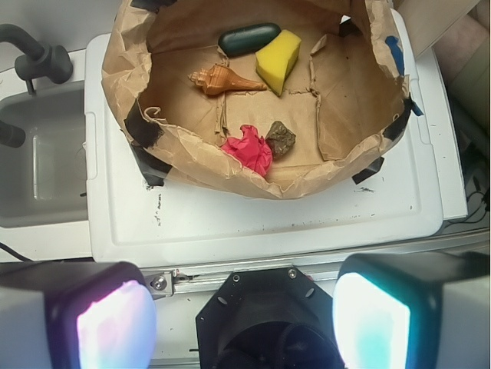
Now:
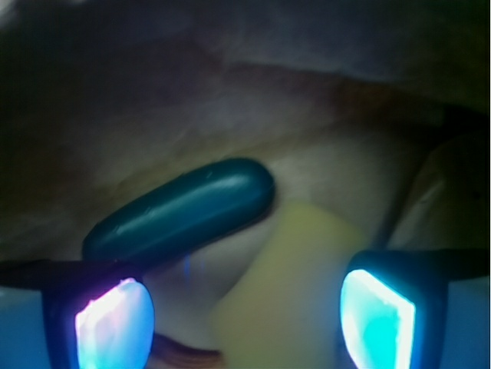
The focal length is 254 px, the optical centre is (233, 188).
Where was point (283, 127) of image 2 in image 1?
[287, 21]
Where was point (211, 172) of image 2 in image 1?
[263, 24]
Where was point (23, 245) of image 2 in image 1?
[189, 40]
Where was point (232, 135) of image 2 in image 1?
[271, 19]
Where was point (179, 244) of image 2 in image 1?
[249, 42]
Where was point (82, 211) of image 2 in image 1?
[215, 32]
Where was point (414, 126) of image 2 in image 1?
[329, 31]
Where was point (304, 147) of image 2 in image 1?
[292, 30]
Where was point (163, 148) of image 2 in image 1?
[249, 17]
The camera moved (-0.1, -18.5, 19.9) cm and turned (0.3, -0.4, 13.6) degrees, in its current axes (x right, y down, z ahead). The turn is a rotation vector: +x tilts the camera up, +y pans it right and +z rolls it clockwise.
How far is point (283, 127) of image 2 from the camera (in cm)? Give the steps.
Match in image 1: (287, 21)
Lens distortion: too large to triangulate
Estimated depth ≈ 9.5 cm
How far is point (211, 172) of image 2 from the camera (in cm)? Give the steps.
Match in image 1: (263, 24)
Lens distortion: too large to triangulate
Estimated depth ≈ 8.6 cm
